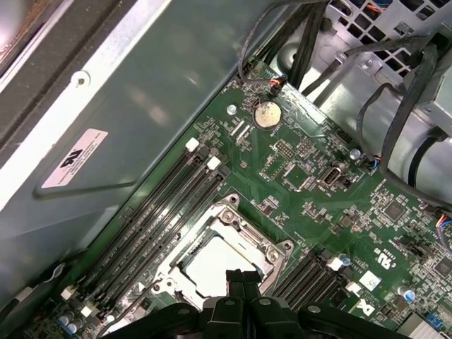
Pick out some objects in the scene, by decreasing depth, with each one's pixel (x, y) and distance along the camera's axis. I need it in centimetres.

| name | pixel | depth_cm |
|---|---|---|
| black cable | [271, 49] | 22.9 |
| black memory slot | [130, 246] | 22.2 |
| black cable | [305, 50] | 22.1 |
| black cable | [359, 123] | 22.0 |
| black cable | [436, 135] | 21.9 |
| black memory slot | [191, 186] | 21.8 |
| green motherboard | [296, 175] | 21.7 |
| black memory slot | [292, 279] | 21.6 |
| black memory slot | [298, 294] | 21.5 |
| black cable | [443, 241] | 20.0 |
| black cable | [242, 56] | 18.5 |
| black cable | [409, 42] | 17.8 |
| black cable | [424, 73] | 14.0 |

